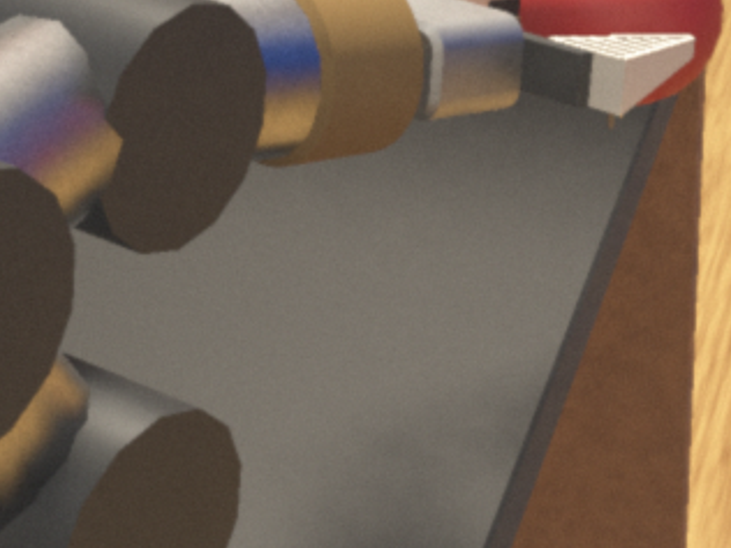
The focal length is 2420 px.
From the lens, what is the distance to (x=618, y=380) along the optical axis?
1.269m

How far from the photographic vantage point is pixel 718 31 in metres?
0.868

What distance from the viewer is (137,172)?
2.263 feet

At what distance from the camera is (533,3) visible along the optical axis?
34.02 inches

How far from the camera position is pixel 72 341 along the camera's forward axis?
968 mm

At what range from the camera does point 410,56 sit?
768 millimetres

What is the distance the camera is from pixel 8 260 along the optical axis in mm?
573
